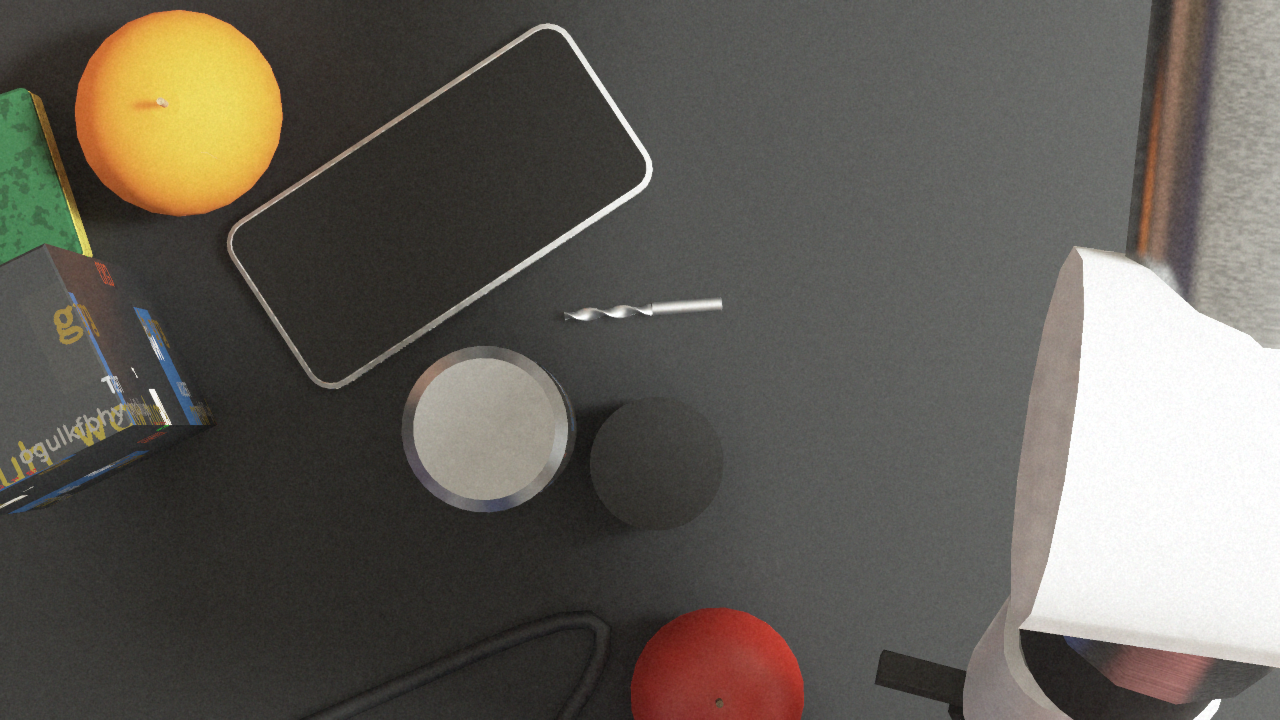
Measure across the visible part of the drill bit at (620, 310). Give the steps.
Real size ≈ 5.6 cm
Edges: (565, 315), (721, 303)
Size in the image = sqrt((721 - 565)^2 + (315 - 303)^2) = 156 px
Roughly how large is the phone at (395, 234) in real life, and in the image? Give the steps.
Real size ≈ 14.4 cm
Edges: (270, 317), (608, 95)
Size in the image = sqrt((608 - 270)^2 + (317 - 95)^2) = 404 px
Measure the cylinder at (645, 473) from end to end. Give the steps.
Real size ≈ 4.6 cm
Edges: (609, 510), (703, 416)
Size in the image = sqrt((703 - 609)^2 + (510 - 416)^2) = 133 px
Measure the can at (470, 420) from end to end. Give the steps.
Real size ≈ 5.4 cm
Edges: (413, 386), (560, 474)
Size in the image = sqrt((560 - 413)^2 + (474 - 386)^2) = 171 px
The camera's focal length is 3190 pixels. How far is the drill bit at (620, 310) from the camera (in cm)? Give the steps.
Distance from the camera = focal length * real size / size in the image = 3190 * 5.6 / 156 = 114.5 cm
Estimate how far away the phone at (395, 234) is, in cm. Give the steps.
Distance from the camera = focal length * real size / size in the image = 3190 * 14.4 / 404 = 113.7 cm
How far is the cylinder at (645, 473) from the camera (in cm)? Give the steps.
Distance from the camera = focal length * real size / size in the image = 3190 * 4.6 / 133 = 110.3 cm
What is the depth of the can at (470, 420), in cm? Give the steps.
Distance from the camera = focal length * real size / size in the image = 3190 * 5.4 / 171 = 100.7 cm
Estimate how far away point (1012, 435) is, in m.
1.142
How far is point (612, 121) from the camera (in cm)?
113.7
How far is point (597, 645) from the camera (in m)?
1.135
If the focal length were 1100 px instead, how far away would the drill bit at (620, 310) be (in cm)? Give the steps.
Distance from the camera = focal length * real size / size in the image = 1100 * 5.6 / 156 = 39.5 cm
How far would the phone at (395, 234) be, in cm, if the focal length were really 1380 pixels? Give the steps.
Distance from the camera = focal length * real size / size in the image = 1380 * 14.4 / 404 = 49.2 cm
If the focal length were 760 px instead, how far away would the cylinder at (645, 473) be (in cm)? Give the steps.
Distance from the camera = focal length * real size / size in the image = 760 * 4.6 / 133 = 26.3 cm
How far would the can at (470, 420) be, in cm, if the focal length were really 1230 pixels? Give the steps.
Distance from the camera = focal length * real size / size in the image = 1230 * 5.4 / 171 = 38.8 cm
